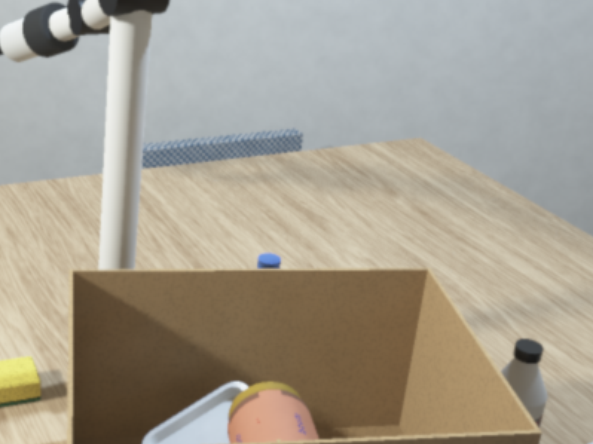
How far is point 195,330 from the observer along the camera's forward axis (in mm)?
1070

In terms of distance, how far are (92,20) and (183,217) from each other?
534 millimetres

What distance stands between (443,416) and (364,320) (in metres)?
0.141

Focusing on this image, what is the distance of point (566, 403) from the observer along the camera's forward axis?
1276 millimetres

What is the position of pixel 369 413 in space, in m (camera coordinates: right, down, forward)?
(0.088, 0.232, 1.171)

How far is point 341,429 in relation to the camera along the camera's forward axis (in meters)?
1.168

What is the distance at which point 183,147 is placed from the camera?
9.077ft

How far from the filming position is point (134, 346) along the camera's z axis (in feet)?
3.490

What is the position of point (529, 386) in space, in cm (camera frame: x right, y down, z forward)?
(24.8, 17.5, 103.1)

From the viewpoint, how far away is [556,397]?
128.6 cm

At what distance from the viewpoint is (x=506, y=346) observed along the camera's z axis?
54.71 inches

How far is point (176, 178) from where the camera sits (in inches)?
71.51

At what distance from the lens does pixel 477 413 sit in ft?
3.152

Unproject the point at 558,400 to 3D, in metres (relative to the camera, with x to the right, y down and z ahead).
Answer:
(0.345, 0.235, 1.280)
